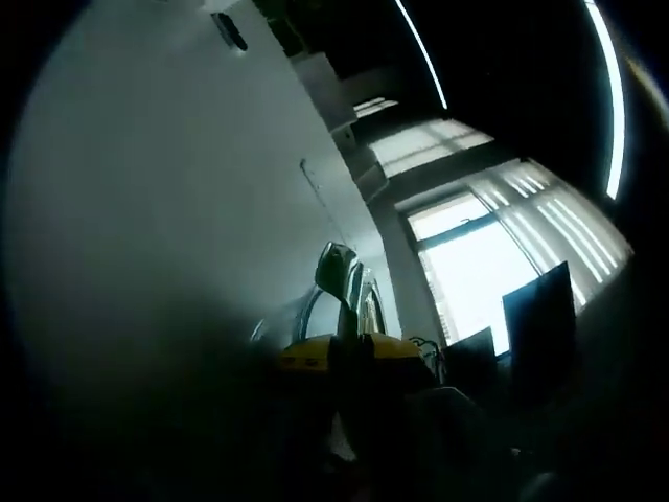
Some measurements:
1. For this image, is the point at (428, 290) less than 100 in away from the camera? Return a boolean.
True
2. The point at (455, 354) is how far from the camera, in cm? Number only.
72.1
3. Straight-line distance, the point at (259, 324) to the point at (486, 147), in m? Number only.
3.089
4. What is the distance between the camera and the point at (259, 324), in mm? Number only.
170
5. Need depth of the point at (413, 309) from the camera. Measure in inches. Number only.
54.3
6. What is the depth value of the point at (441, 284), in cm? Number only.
145.7
